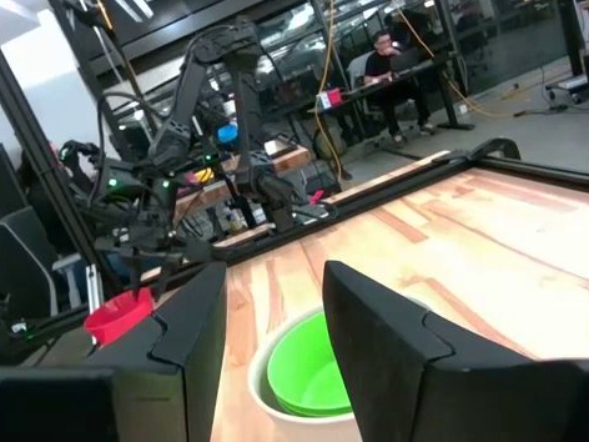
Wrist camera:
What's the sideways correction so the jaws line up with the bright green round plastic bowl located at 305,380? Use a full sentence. The sideways correction needed to align the end effector with the bright green round plastic bowl located at 305,380 is 1.5 inches right.
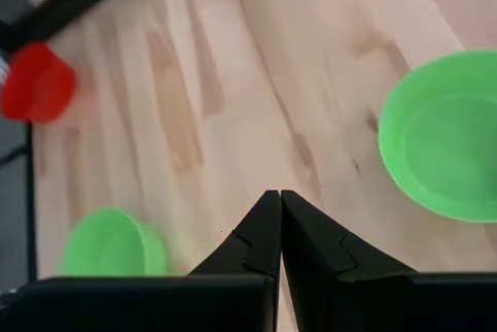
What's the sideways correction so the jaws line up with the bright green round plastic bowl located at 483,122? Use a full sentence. The sideways correction needed to align the end effector with the bright green round plastic bowl located at 483,122 is 6.6 inches right.
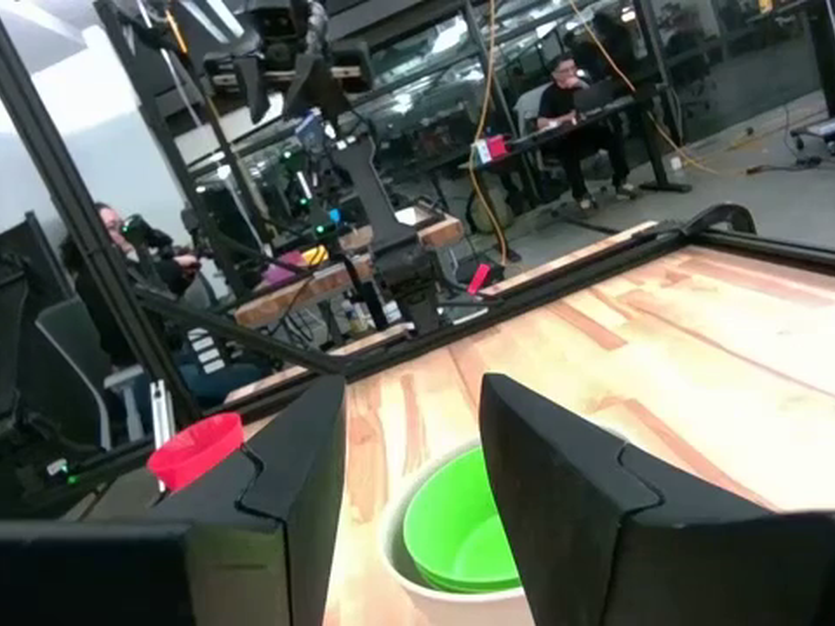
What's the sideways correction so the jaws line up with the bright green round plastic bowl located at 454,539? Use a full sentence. The sideways correction needed to align the end effector with the bright green round plastic bowl located at 454,539 is 1.5 inches right.
